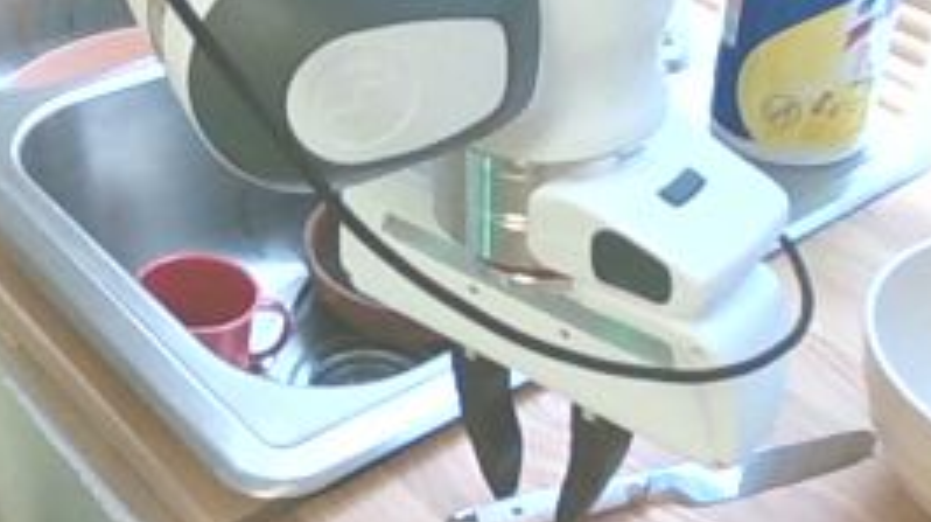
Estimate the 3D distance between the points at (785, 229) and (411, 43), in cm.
16.5
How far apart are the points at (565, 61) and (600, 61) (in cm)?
1.2
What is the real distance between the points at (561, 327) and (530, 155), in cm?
9.1
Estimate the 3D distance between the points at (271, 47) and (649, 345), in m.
0.194
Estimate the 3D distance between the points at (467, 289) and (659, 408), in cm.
9.3
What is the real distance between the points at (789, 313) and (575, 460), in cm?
12.2
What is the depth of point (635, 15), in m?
0.439
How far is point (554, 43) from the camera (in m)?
0.436
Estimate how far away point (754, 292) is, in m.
0.484
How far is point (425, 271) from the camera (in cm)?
57.4
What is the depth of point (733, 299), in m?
0.479
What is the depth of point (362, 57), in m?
0.399
